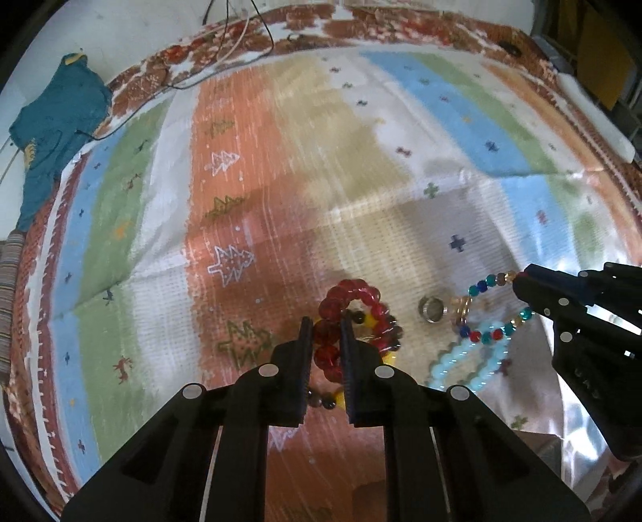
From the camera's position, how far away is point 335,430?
146 millimetres

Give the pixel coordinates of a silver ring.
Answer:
(432, 309)

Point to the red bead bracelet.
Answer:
(353, 297)

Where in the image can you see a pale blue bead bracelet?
(460, 354)

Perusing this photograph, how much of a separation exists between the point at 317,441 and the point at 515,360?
172 mm

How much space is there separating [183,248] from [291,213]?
105mm

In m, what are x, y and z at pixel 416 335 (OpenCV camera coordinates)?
(0.068, 0.053, 0.170)

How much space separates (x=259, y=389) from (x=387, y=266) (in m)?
0.15

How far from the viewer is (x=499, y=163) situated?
230mm

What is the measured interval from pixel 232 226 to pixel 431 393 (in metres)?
0.19

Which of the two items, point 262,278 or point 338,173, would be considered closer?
point 262,278

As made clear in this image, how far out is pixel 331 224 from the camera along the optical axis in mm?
205

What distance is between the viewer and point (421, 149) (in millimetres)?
234

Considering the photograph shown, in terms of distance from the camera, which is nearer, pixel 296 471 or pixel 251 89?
pixel 296 471

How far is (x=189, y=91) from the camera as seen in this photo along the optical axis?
32.7 cm

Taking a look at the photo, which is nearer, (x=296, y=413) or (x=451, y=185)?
(x=296, y=413)

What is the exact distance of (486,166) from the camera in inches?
8.92

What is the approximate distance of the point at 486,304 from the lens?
0.565 feet

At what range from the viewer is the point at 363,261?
7.60 inches

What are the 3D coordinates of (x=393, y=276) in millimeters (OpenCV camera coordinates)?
(53, 9, 187)

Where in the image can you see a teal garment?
[52, 125]
